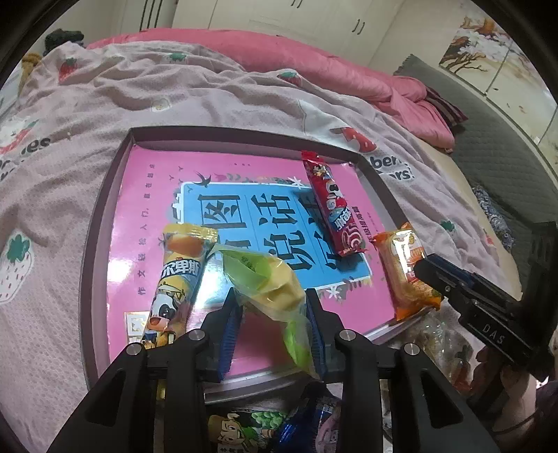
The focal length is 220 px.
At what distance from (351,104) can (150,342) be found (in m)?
0.582

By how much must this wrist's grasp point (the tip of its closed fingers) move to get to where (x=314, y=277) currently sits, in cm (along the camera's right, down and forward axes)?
(3.2, -0.3, 4.1)

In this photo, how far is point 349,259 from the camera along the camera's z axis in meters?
0.196

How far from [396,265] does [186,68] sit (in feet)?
1.485

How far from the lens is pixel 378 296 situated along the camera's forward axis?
0.603 feet

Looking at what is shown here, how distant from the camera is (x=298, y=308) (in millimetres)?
101

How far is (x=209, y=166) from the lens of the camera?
202 millimetres

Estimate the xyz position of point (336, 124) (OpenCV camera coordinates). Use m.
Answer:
(0.105, -0.194, 0.318)

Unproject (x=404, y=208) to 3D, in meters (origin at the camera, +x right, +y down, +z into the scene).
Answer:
(0.195, -0.046, 0.280)

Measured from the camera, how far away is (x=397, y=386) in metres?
0.055

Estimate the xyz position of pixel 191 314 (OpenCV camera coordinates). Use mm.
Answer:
(-53, 49, 124)

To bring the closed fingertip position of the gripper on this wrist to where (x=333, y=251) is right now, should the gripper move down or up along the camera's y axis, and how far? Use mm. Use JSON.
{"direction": "up", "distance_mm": 23}

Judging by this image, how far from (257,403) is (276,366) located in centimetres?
2.9

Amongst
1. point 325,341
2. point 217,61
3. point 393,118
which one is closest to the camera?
point 325,341

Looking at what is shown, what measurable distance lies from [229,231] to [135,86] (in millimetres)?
289

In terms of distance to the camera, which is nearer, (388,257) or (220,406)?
(220,406)

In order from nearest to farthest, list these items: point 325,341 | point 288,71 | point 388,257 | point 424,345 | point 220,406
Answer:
point 325,341 → point 220,406 → point 424,345 → point 388,257 → point 288,71

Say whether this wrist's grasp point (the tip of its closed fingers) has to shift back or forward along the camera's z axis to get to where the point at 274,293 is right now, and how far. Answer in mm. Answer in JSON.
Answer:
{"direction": "back", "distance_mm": 34}

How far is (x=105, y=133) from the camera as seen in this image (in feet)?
0.556

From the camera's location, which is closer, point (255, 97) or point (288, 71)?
point (255, 97)

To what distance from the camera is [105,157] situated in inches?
6.23

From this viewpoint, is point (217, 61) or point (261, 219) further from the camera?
point (217, 61)

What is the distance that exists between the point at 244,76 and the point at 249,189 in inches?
12.97

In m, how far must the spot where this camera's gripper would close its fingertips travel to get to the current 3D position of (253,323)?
0.027

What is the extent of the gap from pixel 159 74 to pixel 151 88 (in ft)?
0.178

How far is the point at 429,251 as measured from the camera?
0.264 m

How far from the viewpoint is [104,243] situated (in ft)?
0.380
